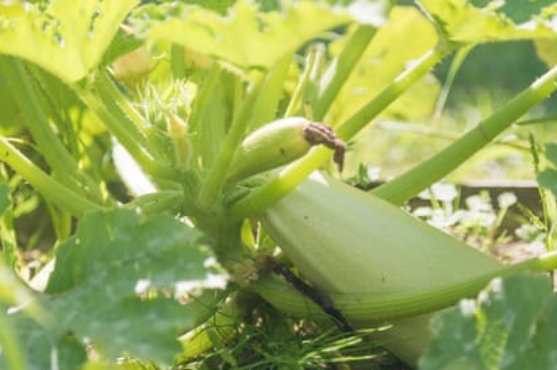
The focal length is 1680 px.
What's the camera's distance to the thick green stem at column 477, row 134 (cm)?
159.9 centimeters.

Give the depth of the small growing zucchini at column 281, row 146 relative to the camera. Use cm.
144.8 centimeters.

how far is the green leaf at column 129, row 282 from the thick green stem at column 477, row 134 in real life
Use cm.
43.4 centimeters.

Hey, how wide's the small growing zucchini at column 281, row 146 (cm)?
3.8 centimeters.

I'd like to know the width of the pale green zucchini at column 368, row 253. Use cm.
11.0 centimeters.

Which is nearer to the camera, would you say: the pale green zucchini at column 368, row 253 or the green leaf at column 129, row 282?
The green leaf.

